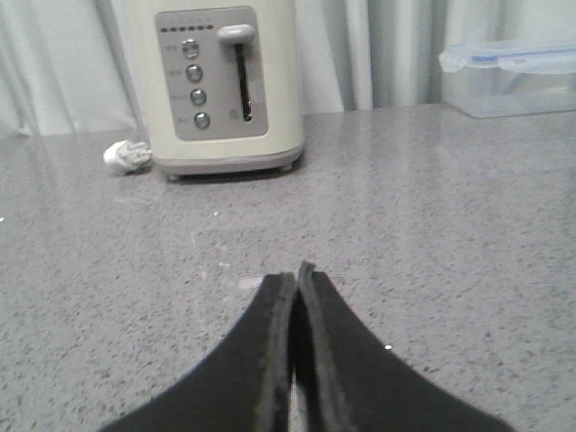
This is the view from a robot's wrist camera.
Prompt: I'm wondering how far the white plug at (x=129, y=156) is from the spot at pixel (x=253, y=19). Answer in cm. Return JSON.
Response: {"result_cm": 19.4}

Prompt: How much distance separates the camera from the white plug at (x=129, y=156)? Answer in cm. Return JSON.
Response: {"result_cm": 48.4}

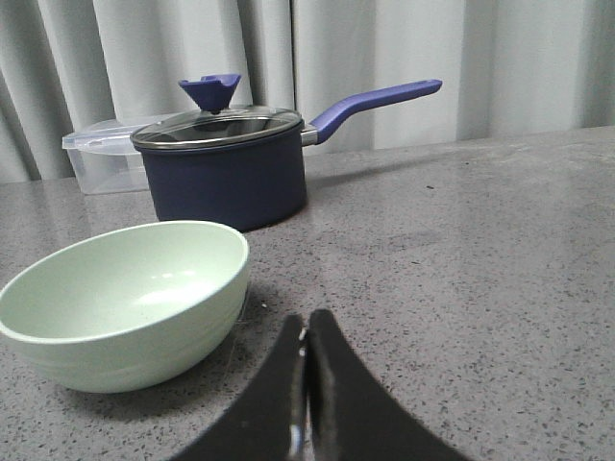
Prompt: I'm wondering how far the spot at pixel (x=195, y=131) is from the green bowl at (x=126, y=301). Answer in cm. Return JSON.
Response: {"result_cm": 18.3}

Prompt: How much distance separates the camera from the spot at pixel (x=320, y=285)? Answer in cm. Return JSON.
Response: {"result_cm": 33.5}

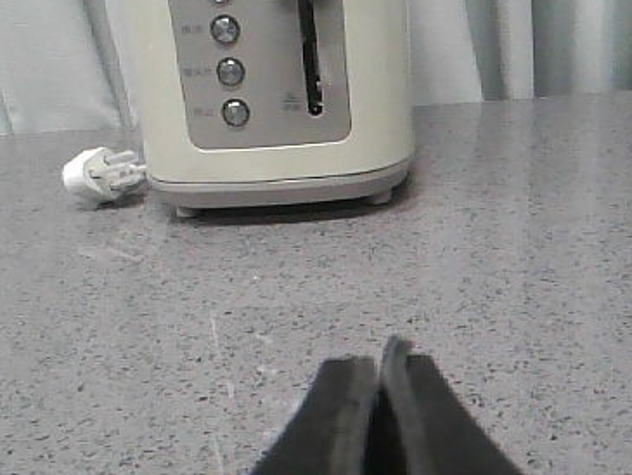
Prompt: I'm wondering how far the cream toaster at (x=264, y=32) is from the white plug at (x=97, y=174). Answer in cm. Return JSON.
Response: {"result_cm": 14.3}

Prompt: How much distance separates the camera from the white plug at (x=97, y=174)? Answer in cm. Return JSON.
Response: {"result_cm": 49.3}

